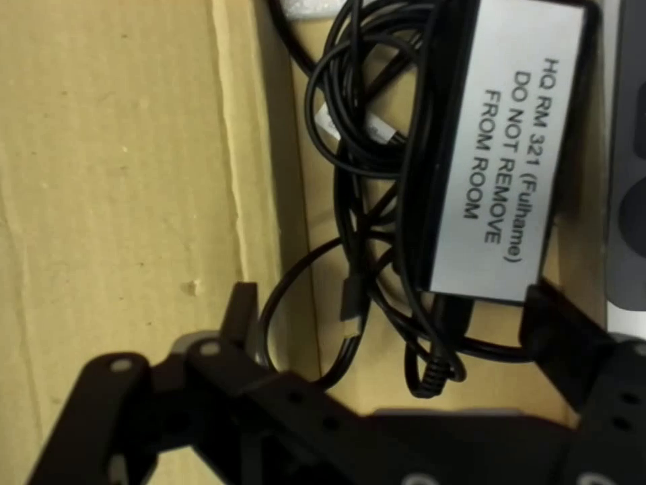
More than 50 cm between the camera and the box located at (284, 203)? no
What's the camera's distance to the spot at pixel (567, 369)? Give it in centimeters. about 13.7 cm
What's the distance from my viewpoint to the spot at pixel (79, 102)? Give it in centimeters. about 17.0 cm
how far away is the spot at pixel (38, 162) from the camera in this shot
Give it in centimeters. about 16.8 cm
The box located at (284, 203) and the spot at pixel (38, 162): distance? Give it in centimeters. about 9.3 cm
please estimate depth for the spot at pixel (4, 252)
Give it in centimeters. about 17.1 cm
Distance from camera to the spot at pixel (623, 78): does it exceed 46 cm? no
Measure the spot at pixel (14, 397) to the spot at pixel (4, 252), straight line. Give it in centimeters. about 5.7 cm
